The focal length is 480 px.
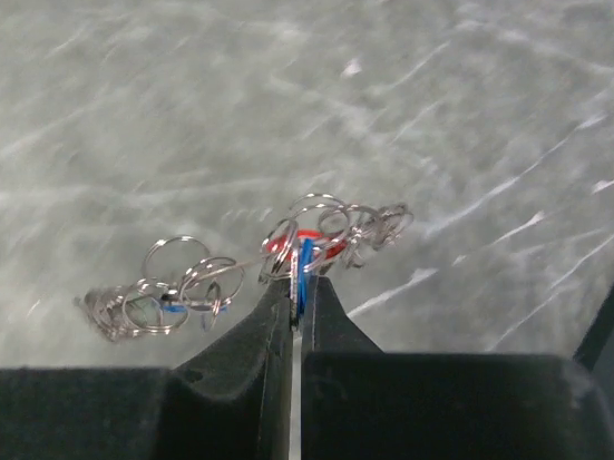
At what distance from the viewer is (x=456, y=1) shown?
410mm

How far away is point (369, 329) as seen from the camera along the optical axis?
388mm

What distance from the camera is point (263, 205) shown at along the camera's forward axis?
375 millimetres

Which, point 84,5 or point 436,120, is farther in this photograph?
point 436,120

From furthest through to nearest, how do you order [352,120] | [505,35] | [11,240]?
[505,35] → [352,120] → [11,240]

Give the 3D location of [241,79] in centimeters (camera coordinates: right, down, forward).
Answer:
(-5.1, -11.7, 37.5)

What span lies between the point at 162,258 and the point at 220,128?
0.107 meters

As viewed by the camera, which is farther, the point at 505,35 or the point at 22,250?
the point at 505,35

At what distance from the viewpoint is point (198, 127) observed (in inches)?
14.48

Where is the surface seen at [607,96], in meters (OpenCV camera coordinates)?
(0.280, -0.124, 0.435)

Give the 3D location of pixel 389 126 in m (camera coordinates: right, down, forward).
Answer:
(0.068, -0.085, 0.395)

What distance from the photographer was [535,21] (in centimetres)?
42.3

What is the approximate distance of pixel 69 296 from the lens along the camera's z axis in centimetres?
34.9

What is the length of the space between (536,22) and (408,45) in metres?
0.128

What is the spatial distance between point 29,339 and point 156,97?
19.4cm

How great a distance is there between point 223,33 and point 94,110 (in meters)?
0.113

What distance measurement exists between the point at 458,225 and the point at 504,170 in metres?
0.065

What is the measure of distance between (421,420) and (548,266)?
44.0 cm

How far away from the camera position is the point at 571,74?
1.407 ft

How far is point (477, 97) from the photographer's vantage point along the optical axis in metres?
0.411

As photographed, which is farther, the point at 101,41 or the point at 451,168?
the point at 451,168

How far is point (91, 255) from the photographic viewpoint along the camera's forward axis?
35.2cm

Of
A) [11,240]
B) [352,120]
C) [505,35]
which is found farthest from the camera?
[505,35]
